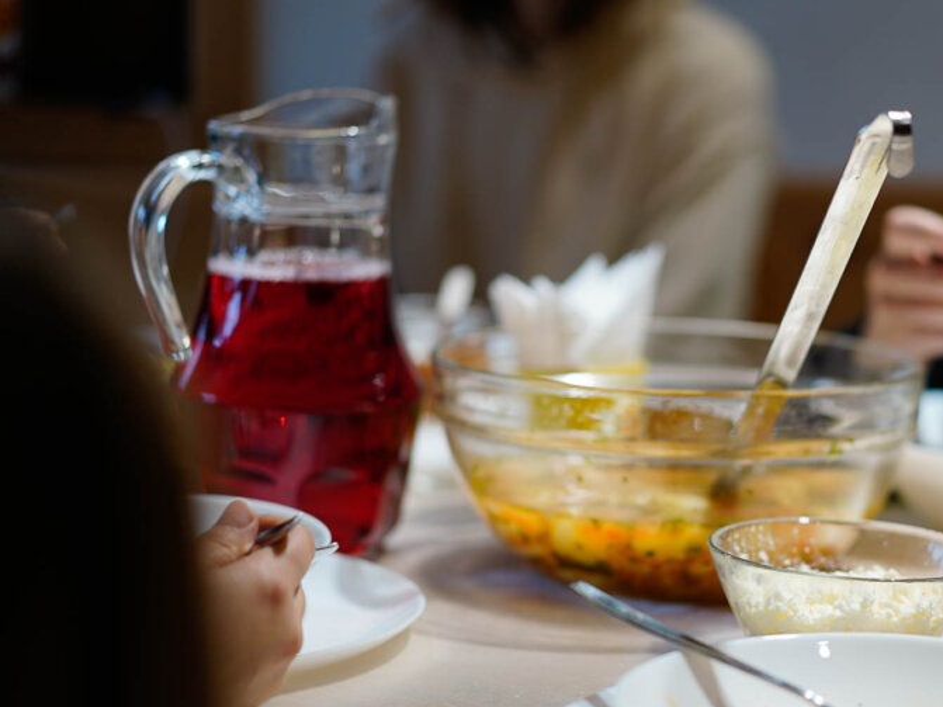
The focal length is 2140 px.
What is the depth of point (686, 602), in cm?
110.7
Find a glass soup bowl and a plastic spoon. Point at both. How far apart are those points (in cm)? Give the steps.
Glass soup bowl: pixel (668, 447), depth ≈ 108.2 cm
Plastic spoon: pixel (822, 279), depth ≈ 99.7 cm
Offset in the image plane ≈ 10.9 cm
Depth offset = 108.2 − 99.7 = 8.5 cm
Total distance = √(offset in the image plane² + depth offset²) = √(10.9² + 8.5²) = 13.8 cm
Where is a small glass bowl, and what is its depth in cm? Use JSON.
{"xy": [845, 578], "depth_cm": 93.2}
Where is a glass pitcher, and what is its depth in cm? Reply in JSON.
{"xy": [290, 309], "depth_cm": 107.6}
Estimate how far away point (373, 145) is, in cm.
110.9
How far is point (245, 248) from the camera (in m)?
1.09
